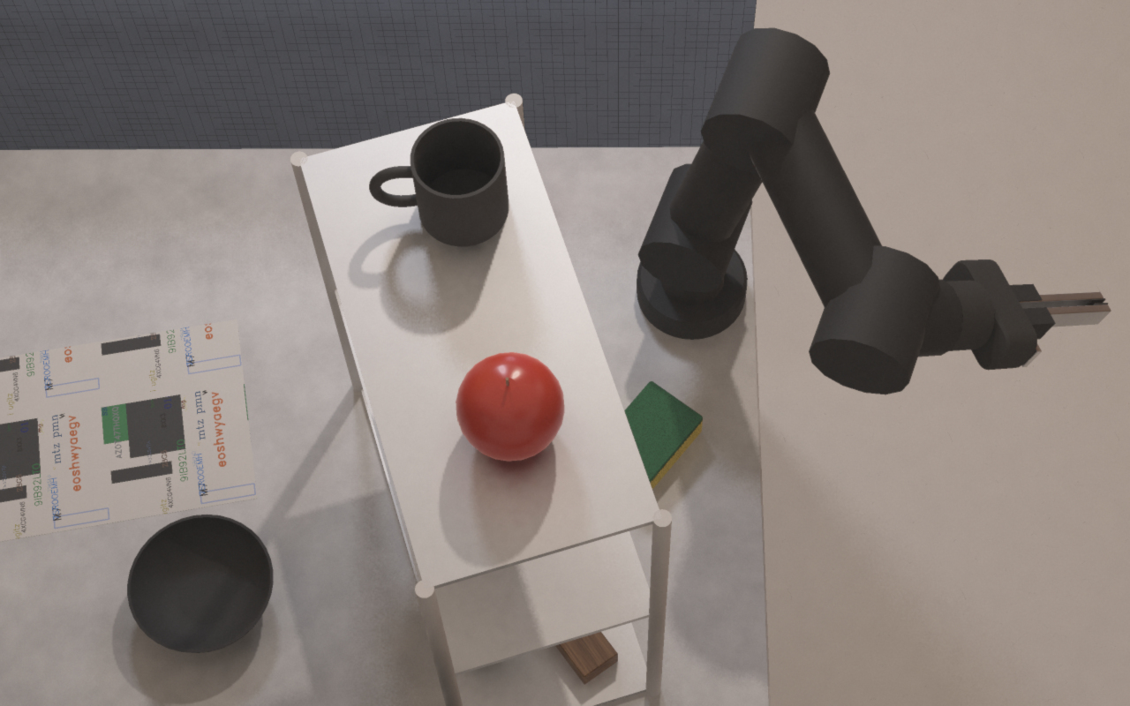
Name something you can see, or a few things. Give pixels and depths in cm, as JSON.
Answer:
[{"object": "mug", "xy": [454, 171], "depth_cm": 167.5}]

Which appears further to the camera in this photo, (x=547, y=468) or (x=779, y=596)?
(x=779, y=596)

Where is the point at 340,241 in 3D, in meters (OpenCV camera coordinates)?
(-0.187, -0.093, 1.652)

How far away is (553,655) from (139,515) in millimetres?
450

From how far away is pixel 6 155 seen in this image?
2.225m

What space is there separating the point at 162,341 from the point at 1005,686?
4.597 ft

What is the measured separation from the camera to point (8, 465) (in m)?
2.054

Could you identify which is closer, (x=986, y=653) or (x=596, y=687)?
(x=596, y=687)

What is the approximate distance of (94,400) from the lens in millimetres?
2085

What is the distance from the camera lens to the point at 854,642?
291.2 cm

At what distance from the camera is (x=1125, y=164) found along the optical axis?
3.268 metres

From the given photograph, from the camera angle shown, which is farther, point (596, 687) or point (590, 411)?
point (596, 687)

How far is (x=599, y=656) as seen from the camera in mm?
1915

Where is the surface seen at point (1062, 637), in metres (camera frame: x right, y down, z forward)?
(0.728, 0.416, 2.908)

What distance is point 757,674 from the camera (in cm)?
193.5

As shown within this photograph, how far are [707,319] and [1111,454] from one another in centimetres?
120.0

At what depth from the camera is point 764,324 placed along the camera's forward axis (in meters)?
3.151

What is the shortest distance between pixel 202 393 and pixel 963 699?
4.326 feet
